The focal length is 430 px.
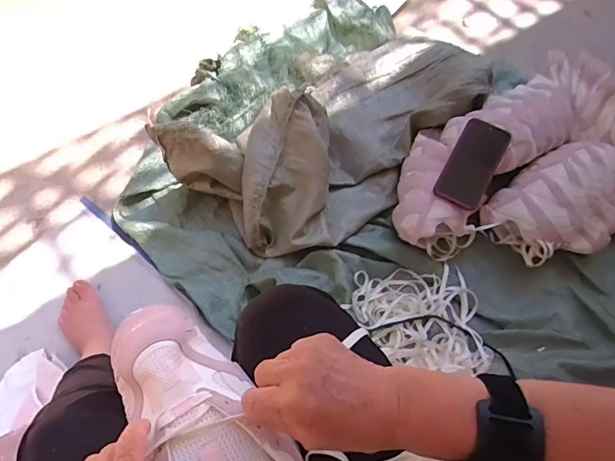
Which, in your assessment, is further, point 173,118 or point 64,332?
point 173,118

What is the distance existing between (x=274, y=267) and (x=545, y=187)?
54.6cm

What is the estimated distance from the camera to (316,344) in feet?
1.013

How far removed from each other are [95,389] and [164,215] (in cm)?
50.9

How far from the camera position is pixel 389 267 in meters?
0.856

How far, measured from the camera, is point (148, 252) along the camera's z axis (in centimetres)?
81.3

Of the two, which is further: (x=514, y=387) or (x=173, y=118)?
(x=173, y=118)

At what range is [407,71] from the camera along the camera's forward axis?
3.258ft

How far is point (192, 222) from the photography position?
869 mm

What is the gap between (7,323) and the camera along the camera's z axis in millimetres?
718

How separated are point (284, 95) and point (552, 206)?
55.4cm

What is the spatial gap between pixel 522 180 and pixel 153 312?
2.640 feet

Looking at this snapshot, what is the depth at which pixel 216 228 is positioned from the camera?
869 millimetres

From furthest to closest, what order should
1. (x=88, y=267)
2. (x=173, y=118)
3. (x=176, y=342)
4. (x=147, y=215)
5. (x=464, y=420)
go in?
(x=173, y=118)
(x=147, y=215)
(x=88, y=267)
(x=176, y=342)
(x=464, y=420)

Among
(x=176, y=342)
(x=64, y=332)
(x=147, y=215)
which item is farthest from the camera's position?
(x=147, y=215)

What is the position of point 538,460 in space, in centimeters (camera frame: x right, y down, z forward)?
(13.3, 13.5, 26.8)

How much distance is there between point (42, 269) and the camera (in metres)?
0.772

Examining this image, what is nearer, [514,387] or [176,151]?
[514,387]

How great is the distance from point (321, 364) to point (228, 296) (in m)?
0.530

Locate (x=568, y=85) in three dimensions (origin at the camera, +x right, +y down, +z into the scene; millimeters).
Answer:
(538, -304, 976)

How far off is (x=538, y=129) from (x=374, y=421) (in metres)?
0.838

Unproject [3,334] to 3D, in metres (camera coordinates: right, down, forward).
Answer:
(-0.548, 0.187, 0.707)

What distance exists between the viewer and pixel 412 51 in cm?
101.2
